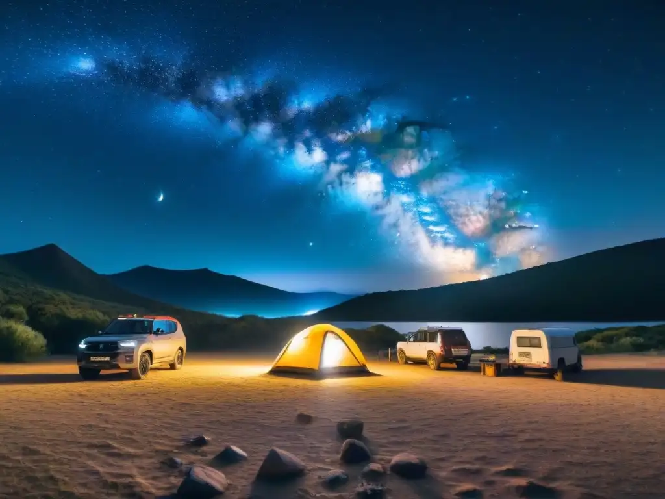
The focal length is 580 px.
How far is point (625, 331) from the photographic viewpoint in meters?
50.0

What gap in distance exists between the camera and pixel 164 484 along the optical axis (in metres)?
7.15

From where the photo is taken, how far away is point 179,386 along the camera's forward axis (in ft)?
56.4

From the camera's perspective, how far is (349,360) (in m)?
21.0

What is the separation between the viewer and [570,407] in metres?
13.4

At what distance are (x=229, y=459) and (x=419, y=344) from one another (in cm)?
1908

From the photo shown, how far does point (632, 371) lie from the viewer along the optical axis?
79.0 feet

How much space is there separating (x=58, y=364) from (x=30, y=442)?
1917 centimetres

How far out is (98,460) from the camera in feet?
26.5

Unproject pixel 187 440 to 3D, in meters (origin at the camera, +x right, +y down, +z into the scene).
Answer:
(-2.35, 3.08, 9.44)

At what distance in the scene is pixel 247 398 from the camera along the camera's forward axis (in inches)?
582

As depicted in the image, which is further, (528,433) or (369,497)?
(528,433)

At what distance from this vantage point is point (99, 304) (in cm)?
7075

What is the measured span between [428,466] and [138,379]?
1358 centimetres

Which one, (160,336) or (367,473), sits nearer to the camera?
(367,473)

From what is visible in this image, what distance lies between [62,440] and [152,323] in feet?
40.0

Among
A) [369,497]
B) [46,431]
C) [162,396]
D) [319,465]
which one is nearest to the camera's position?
[369,497]

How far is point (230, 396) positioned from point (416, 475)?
8612 millimetres

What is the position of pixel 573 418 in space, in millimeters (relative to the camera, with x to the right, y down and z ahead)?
(4845, 3406, 11758)

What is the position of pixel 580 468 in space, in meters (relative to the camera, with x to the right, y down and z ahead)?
(3.33, 2.94, 7.82)

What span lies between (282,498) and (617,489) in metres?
3.98

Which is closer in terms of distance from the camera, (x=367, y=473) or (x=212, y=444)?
(x=367, y=473)

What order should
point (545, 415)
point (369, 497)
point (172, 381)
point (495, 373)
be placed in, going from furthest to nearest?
point (495, 373) → point (172, 381) → point (545, 415) → point (369, 497)
